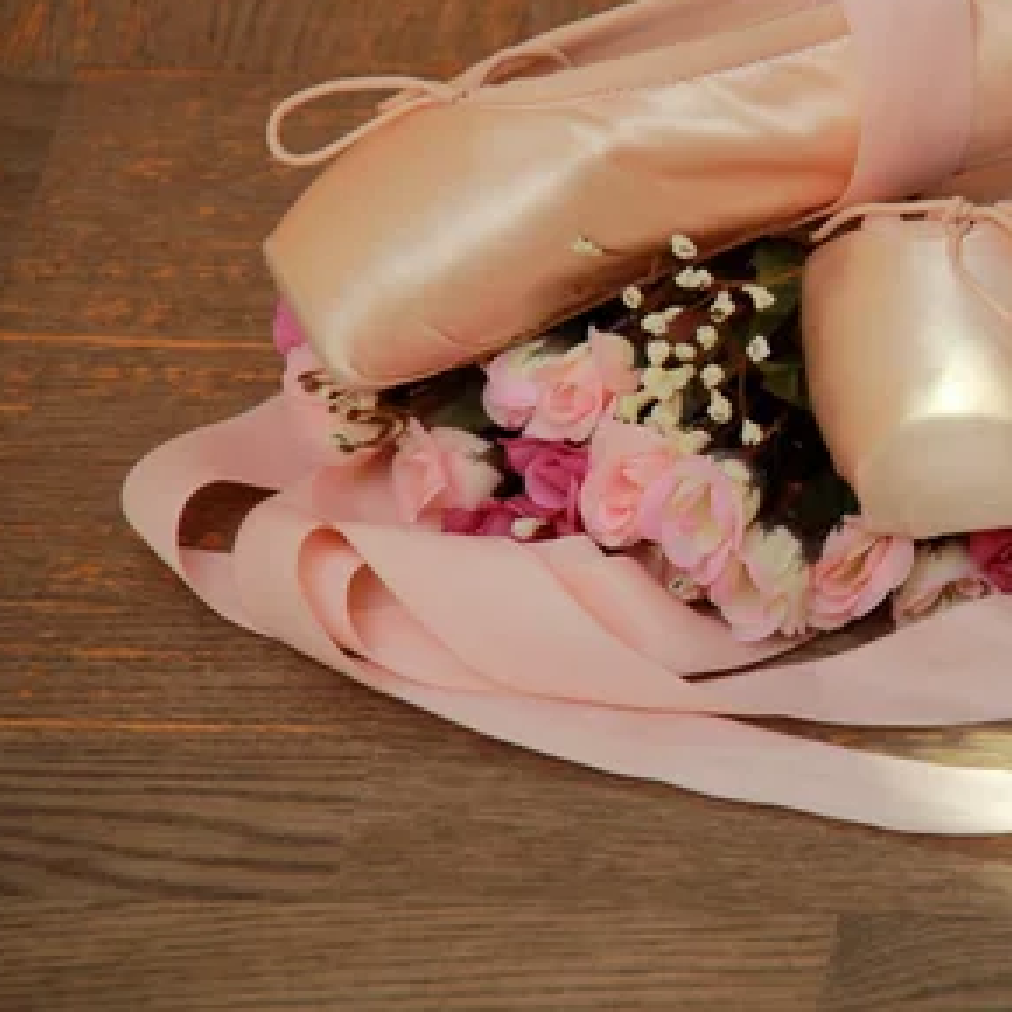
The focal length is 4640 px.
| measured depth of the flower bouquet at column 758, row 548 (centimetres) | 108 |
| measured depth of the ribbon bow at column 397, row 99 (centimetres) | 110 |
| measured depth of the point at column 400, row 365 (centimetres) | 109 |
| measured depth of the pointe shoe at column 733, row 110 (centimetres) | 107 |
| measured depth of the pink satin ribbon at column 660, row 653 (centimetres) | 108 |
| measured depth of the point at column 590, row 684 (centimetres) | 108 |
